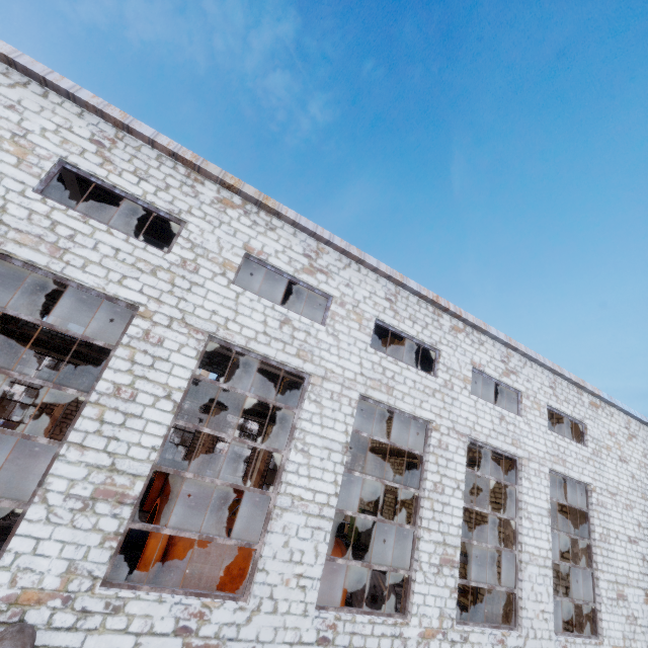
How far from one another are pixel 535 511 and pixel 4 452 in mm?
23174

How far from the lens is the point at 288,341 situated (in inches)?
347

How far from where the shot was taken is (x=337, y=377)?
364 inches

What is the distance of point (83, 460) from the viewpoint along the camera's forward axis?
6184 mm

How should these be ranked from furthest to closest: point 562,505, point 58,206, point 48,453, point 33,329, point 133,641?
point 33,329 → point 48,453 → point 562,505 → point 58,206 → point 133,641

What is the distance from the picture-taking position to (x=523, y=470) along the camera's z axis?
11852mm

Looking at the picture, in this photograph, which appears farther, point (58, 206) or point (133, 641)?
point (58, 206)

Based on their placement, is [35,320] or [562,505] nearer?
[35,320]

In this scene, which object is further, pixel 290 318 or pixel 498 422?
pixel 498 422

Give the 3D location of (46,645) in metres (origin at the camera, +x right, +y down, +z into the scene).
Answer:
(-4.59, 5.31, 5.36)

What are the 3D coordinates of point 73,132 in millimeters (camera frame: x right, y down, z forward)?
(-5907, -4522, 7637)

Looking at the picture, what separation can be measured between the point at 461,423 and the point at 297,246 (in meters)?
8.01

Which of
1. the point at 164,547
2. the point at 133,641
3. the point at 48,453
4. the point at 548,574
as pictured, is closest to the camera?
the point at 133,641

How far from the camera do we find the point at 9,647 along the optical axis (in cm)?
473

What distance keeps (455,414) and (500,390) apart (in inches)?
319

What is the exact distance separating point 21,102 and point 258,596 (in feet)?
39.7

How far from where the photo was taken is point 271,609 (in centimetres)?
700

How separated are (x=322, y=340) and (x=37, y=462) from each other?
16.8m

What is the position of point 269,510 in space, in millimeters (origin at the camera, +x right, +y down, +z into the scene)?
(-1274, 4394, 7621)

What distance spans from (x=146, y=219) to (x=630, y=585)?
23757 millimetres

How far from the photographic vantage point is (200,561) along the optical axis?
8.99m

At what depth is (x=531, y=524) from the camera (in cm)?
1130

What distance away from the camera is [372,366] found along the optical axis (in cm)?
990
